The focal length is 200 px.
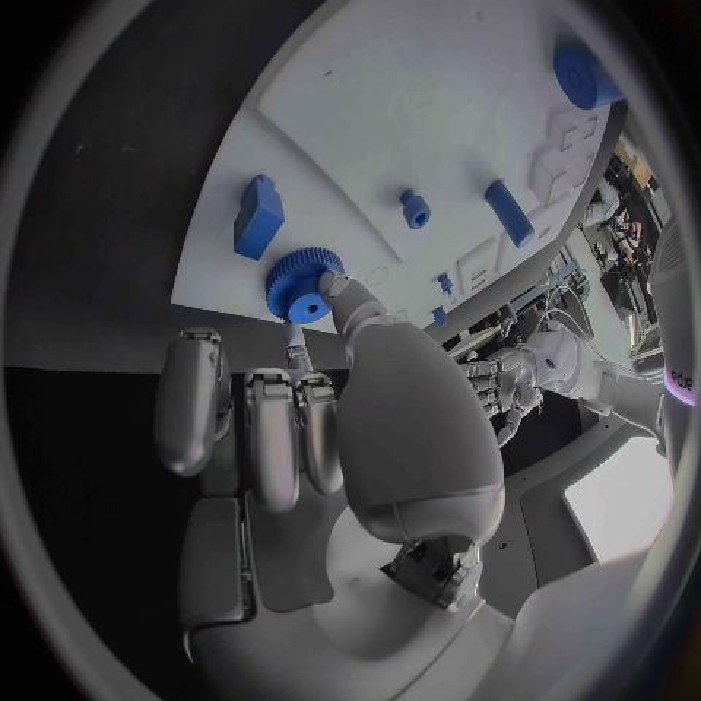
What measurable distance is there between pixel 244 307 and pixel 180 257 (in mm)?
59

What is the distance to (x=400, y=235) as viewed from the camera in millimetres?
117

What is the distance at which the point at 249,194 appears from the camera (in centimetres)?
6.6

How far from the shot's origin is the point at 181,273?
88 mm

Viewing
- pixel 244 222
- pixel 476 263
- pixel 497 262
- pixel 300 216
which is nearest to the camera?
pixel 244 222

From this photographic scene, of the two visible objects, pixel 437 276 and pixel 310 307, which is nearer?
pixel 310 307

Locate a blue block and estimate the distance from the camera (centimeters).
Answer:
[257, 215], 6.0 centimeters

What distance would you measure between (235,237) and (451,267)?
0.723 ft

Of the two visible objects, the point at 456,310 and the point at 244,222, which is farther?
the point at 456,310

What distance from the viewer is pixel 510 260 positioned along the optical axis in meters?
0.23

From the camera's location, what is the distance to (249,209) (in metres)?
0.06

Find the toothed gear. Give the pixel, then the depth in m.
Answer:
(304, 282), 0.122 m

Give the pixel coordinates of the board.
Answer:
[424, 104]

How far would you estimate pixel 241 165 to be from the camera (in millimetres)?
61

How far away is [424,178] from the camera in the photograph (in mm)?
82

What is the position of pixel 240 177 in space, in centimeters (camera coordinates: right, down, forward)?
(-4.5, -5.9, 6.5)

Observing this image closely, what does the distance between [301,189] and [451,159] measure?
0.08 m

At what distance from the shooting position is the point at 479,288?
278mm

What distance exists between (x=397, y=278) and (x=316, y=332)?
10.3cm

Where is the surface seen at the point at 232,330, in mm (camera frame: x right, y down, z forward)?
(-104, -14, 163)
